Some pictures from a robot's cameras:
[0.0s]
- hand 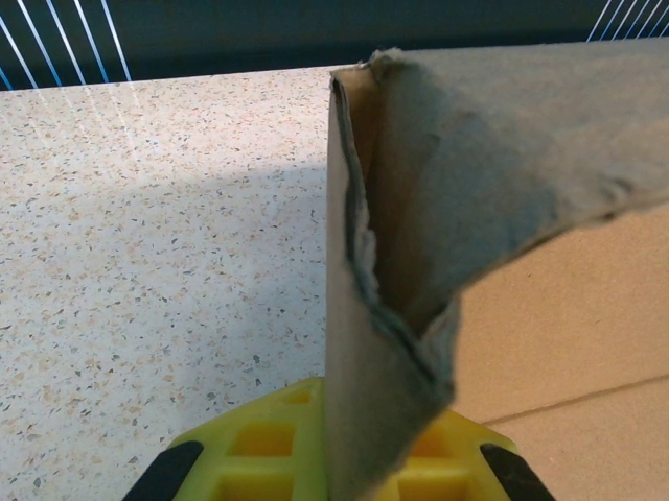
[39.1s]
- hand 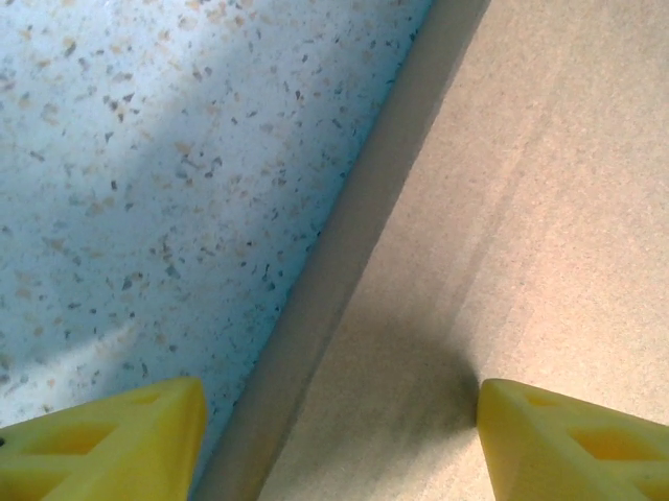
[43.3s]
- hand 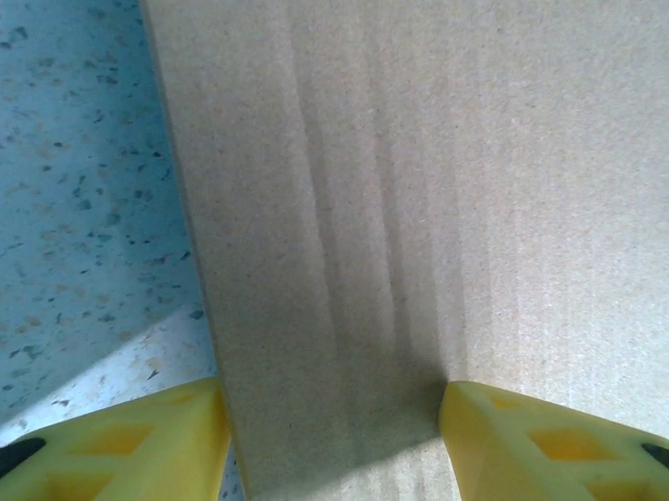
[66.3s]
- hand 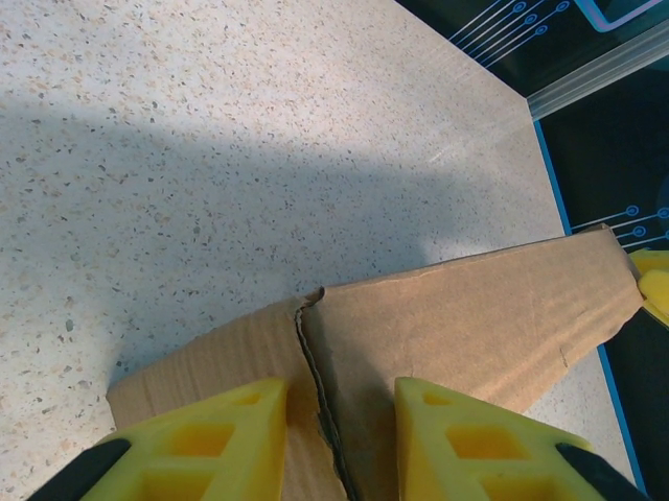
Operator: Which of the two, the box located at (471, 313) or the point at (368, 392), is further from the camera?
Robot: My answer is the box located at (471, 313).
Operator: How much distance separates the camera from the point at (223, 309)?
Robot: Around 24.5 cm.
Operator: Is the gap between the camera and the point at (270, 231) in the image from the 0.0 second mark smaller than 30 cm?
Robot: yep
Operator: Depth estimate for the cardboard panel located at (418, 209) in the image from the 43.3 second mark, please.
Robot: It's about 9.2 cm away.
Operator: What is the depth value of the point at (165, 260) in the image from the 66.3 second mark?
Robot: It's roughly 23.0 cm from the lens.
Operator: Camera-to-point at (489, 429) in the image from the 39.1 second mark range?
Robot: 8.6 cm or so.
